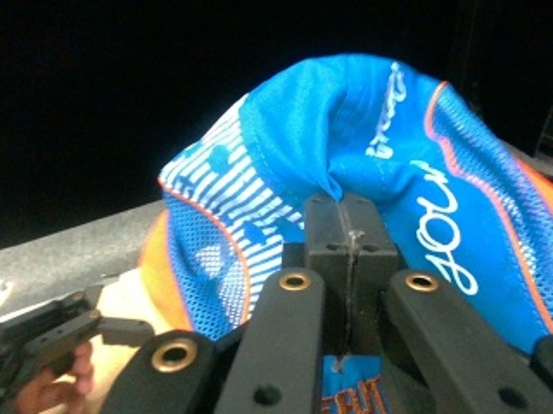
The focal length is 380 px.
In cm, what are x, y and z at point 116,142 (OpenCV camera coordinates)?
(-43.6, -17.8, 105.5)

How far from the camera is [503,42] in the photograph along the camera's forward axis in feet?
3.951

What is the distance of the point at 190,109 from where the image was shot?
3.518 ft

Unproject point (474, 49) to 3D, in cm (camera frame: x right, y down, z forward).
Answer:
(66.4, -53.1, 121.5)

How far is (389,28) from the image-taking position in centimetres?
112.8

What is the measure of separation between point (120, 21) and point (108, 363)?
2.579 feet

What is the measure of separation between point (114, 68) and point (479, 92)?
4.023 ft

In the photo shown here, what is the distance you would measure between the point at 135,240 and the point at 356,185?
138.8 cm

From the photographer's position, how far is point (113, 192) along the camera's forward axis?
45.63 inches

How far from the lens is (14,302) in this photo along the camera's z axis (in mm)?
1258

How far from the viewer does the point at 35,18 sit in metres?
0.815

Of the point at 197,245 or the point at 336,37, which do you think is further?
the point at 336,37

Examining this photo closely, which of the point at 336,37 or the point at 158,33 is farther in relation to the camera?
the point at 336,37

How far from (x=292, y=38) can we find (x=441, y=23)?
20.68 inches

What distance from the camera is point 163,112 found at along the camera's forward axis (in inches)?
41.34

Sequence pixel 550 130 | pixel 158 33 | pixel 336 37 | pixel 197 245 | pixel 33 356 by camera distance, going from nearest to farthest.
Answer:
1. pixel 197 245
2. pixel 33 356
3. pixel 158 33
4. pixel 336 37
5. pixel 550 130

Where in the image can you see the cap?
(400,199)

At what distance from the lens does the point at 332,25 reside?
1.060 metres
